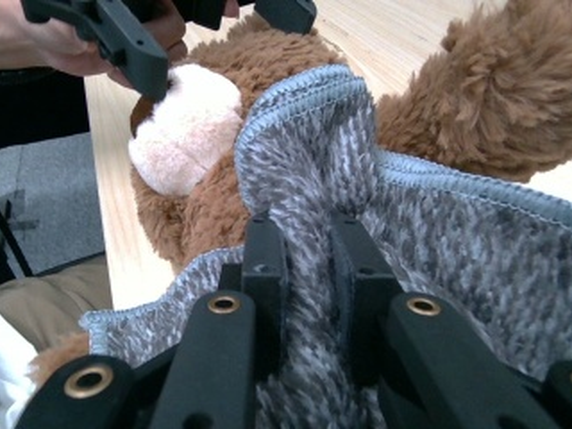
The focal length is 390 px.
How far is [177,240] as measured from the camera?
17.2 centimetres

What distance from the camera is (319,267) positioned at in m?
0.092

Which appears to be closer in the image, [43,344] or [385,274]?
[385,274]

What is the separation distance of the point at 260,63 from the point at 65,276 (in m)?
0.293

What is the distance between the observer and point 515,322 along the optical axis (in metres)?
0.096

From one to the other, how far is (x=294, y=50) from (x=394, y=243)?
106mm

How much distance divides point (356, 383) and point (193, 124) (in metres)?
0.123

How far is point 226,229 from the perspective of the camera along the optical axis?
0.488 feet

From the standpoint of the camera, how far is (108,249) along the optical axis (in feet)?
0.821

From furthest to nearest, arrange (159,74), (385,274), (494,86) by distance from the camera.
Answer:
(159,74) → (494,86) → (385,274)

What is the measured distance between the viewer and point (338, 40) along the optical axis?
424 mm

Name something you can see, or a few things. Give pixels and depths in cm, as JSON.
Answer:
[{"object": "grey knitted garment", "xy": [458, 242], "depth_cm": 10.4}, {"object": "white muzzle", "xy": [181, 126], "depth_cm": 16.4}]

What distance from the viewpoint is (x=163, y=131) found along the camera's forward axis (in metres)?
0.165

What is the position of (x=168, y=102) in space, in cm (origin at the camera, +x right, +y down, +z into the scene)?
(-5.2, -4.9, 16.8)

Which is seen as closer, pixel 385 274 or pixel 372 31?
pixel 385 274

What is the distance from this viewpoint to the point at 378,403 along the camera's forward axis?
0.081m

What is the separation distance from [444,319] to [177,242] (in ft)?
0.428

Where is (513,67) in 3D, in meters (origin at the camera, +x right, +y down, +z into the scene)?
(0.075, -0.049, 0.132)
